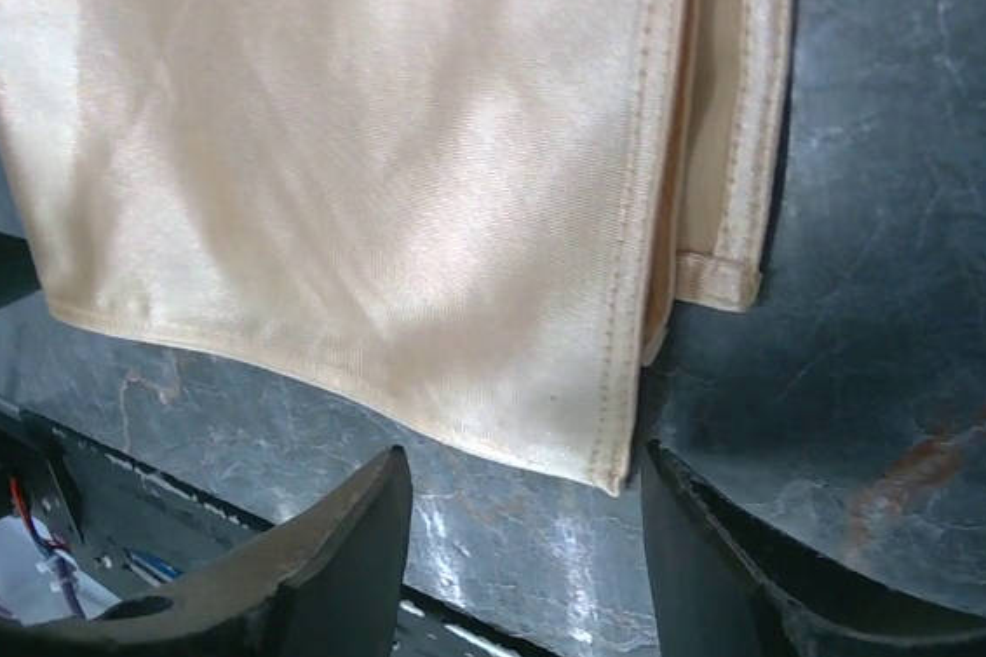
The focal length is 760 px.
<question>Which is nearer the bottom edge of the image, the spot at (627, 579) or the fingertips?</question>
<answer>The spot at (627, 579) is closer to the bottom edge than the fingertips.</answer>
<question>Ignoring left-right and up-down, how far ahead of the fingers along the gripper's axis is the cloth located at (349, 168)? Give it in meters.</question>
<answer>About 0.070 metres, forward only.</answer>
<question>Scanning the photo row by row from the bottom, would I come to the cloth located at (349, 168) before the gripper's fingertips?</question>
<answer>No.</answer>
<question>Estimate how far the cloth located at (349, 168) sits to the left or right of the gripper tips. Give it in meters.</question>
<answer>Approximately 0.042 metres to the left.</answer>
